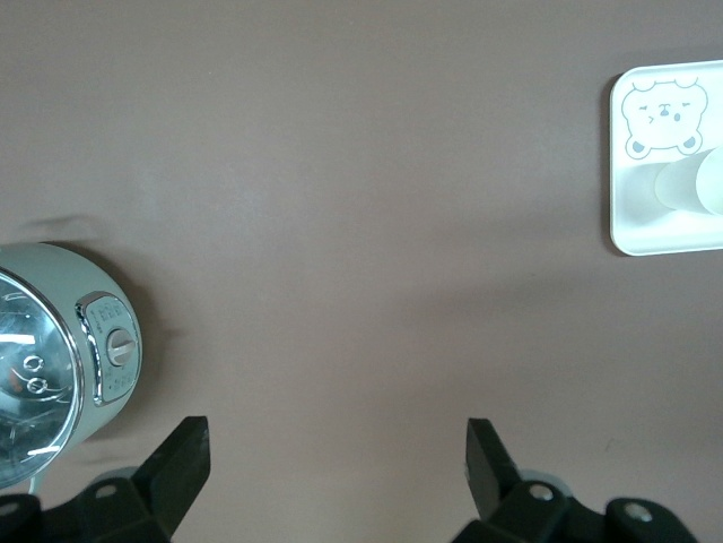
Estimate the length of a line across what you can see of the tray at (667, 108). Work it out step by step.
True size ~ 22.2 cm
Edge pixels: (666, 66), (666, 252)
Apparent size = 252 - 66 = 186 px
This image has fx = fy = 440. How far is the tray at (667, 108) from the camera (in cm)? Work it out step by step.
Depth = focal length * true size / apparent size = 440 * 22.2 / 186 = 52.5 cm
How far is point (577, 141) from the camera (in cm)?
52.9
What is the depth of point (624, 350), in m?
0.565
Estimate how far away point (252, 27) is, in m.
0.510
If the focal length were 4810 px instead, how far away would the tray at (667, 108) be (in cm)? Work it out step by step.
Depth = focal length * true size / apparent size = 4810 * 22.2 / 186 = 574.1 cm
